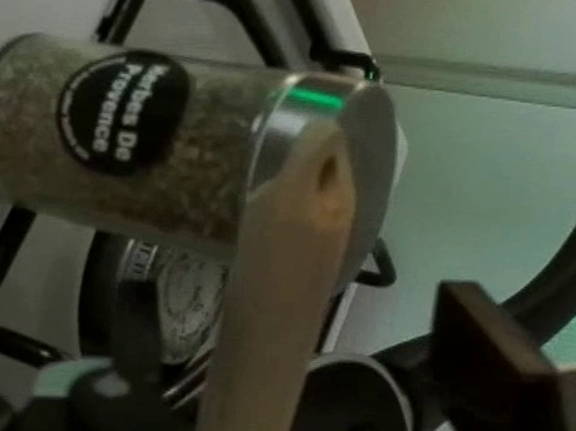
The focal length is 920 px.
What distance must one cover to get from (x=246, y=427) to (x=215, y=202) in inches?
1.81

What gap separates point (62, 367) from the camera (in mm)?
136

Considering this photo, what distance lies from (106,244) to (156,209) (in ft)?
0.394

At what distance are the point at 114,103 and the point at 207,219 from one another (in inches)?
1.23

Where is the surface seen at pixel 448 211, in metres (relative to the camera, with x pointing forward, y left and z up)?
(0.568, -0.092, 0.002)

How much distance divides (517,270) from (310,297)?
16.10 inches

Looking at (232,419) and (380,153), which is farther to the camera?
(380,153)

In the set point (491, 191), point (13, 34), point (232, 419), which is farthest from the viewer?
point (491, 191)

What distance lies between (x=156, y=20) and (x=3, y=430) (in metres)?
0.184

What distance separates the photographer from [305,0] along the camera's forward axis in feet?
1.160

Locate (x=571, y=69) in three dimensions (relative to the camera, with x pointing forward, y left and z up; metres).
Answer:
(0.574, -0.160, 0.084)

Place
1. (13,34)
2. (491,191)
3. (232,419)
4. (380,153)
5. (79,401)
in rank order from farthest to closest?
(491,191)
(13,34)
(380,153)
(232,419)
(79,401)

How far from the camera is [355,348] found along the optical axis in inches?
19.22

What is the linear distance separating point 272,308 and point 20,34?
110 millimetres

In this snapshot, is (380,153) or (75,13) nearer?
(380,153)

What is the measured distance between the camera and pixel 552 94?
0.577 meters

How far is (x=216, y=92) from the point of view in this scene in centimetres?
18.5

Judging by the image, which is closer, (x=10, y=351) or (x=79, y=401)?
(x=79, y=401)

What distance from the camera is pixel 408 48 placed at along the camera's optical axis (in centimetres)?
61.7

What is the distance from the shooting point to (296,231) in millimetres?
144

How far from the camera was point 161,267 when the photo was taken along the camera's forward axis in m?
0.318

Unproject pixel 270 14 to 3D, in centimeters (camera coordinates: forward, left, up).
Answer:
(34.4, 0.7, 7.4)

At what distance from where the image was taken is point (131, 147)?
0.610ft
